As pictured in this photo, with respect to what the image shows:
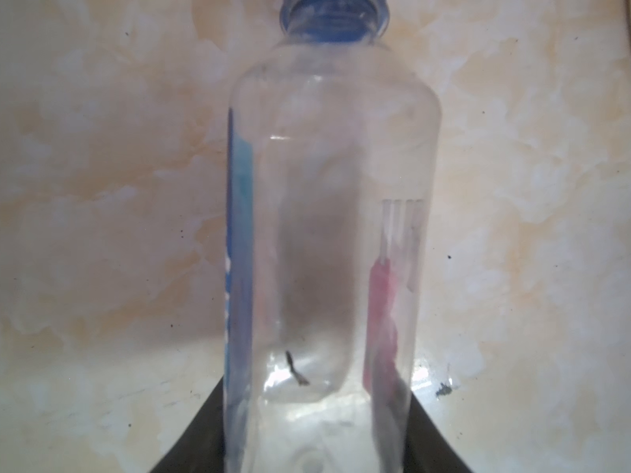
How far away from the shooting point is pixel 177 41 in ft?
0.312

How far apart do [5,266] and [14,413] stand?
57 mm

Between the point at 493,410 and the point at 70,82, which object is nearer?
the point at 70,82

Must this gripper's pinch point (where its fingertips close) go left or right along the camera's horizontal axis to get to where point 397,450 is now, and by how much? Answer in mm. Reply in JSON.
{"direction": "right", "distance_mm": 24}

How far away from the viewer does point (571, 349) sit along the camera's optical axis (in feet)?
0.447

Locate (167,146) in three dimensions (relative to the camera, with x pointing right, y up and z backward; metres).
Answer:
(-0.058, 0.033, -0.099)

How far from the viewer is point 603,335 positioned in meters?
0.138

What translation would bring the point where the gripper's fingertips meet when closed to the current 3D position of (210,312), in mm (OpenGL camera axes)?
(-41, 17, -13)

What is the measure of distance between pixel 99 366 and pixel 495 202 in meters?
0.181

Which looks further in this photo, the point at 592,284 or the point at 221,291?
the point at 592,284

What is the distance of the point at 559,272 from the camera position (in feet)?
0.425

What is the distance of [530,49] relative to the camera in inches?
4.47

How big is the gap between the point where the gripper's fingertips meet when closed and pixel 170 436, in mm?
71

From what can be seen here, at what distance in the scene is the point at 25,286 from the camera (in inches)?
3.91

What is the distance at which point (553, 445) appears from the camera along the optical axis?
0.467ft

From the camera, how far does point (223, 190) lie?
0.342 ft

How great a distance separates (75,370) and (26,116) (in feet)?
0.309

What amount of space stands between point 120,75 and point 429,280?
14.7cm

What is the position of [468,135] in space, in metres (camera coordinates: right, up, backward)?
(0.066, 0.041, -0.115)

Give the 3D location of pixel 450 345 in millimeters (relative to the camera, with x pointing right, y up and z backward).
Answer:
(62, -47, -127)

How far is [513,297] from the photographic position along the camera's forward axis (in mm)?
128

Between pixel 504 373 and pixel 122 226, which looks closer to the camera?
pixel 122 226

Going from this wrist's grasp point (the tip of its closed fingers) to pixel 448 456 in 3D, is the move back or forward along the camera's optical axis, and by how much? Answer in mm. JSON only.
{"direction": "back", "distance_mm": 36}

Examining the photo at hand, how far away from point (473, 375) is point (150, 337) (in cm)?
14.7

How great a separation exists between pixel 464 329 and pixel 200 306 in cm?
11.9
